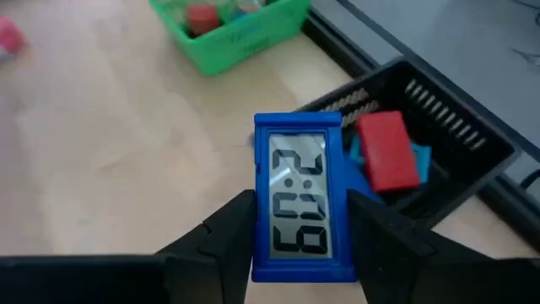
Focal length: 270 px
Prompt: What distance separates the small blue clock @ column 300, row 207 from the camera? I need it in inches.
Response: approx. 3.8 inches

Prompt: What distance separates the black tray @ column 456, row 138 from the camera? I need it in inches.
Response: approx. 8.5 inches

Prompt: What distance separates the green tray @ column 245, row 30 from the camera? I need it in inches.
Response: approx. 10.2 inches

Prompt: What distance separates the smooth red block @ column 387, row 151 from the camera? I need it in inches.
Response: approx. 8.3 inches

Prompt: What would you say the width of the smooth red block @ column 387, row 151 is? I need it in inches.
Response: approx. 1.5 inches

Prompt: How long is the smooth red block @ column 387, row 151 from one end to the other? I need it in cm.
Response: approx. 6.3 centimeters

